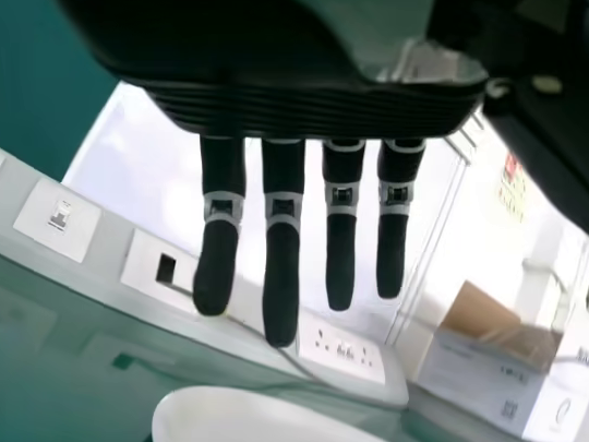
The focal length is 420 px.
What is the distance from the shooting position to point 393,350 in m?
0.749

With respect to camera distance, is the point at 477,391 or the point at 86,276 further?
the point at 477,391

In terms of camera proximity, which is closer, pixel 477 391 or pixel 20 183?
pixel 20 183

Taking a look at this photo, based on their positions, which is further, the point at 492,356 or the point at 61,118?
the point at 492,356

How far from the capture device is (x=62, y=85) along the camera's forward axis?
0.441 meters

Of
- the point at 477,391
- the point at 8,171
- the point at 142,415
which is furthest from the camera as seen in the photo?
the point at 477,391

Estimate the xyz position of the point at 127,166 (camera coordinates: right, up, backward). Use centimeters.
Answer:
(-20.9, 6.8, -49.9)

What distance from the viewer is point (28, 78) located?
0.415m

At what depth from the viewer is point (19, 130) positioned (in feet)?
1.361

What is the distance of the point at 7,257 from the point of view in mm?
356

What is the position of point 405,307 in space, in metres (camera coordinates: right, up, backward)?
(0.208, -0.164, -0.768)

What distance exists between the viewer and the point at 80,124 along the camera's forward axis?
460 mm

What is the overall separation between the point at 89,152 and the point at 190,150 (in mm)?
132

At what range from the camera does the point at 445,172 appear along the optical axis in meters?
0.820

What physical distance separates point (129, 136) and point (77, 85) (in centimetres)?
9.1

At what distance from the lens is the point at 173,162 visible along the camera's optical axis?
534 mm

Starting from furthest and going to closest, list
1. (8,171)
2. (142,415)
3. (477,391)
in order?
(477,391) > (8,171) > (142,415)

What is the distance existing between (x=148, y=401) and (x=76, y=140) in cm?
33.6

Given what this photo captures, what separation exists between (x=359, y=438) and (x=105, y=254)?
324mm

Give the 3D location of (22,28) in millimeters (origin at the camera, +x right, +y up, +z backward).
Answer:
(-319, 222, -399)

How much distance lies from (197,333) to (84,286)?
146 mm

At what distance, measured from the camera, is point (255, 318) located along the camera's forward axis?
55.5cm

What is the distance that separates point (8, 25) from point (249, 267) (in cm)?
44.4
